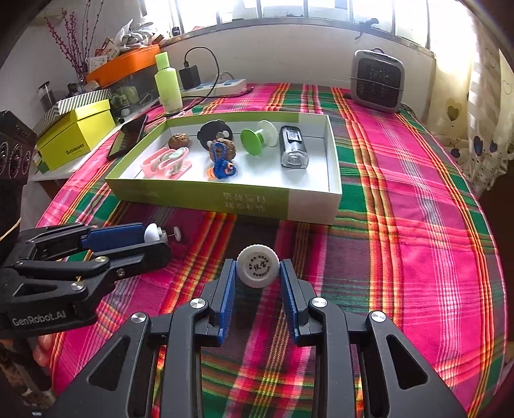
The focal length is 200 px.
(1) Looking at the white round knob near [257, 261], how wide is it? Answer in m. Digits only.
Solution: 0.025
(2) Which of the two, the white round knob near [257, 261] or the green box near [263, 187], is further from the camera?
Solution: green box
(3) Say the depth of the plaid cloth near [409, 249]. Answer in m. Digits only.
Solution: 0.128
